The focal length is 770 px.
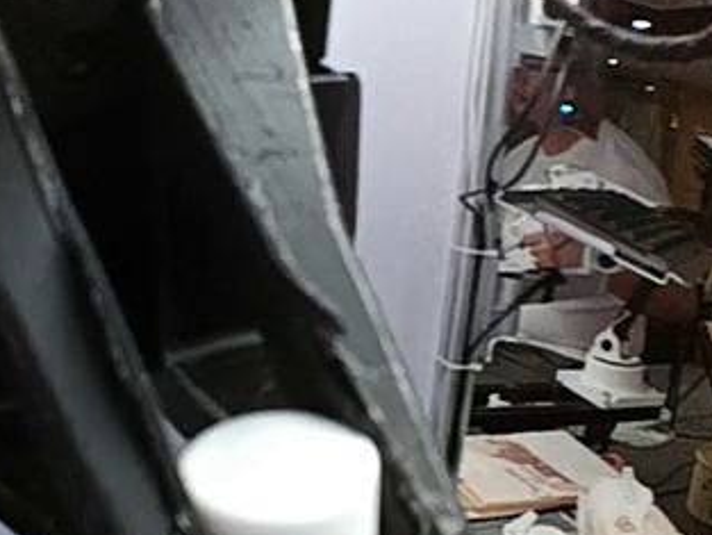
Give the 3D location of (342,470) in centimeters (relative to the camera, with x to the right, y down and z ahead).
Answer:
(-0.1, 1.6, 5.9)

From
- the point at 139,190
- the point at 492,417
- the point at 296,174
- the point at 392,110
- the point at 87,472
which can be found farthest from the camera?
the point at 492,417

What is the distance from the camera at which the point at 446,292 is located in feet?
2.460

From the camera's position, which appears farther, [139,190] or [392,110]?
[392,110]

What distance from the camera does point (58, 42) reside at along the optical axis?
8.9 cm

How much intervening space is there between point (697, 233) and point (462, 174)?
310 mm

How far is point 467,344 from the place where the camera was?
75.2 cm

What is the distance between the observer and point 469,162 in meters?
0.721

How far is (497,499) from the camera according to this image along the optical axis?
0.899 metres

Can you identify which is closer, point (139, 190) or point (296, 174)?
point (296, 174)

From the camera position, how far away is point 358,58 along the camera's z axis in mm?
679

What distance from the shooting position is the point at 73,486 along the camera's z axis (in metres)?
0.057

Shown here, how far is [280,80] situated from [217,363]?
0.042 m

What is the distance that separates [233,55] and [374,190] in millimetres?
624

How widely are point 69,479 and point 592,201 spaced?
755 millimetres

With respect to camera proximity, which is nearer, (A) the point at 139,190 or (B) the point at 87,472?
(B) the point at 87,472

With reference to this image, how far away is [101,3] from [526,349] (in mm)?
1558

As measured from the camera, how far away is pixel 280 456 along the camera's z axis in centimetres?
6.0

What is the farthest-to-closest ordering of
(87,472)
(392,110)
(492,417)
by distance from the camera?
(492,417)
(392,110)
(87,472)

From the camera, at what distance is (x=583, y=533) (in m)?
0.818

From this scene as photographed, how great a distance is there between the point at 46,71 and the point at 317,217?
0.142 ft

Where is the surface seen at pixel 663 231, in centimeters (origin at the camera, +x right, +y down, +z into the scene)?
(32.6, -4.5, 77.2)

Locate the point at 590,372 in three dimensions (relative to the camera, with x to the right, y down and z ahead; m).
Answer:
(0.422, 0.179, 1.322)
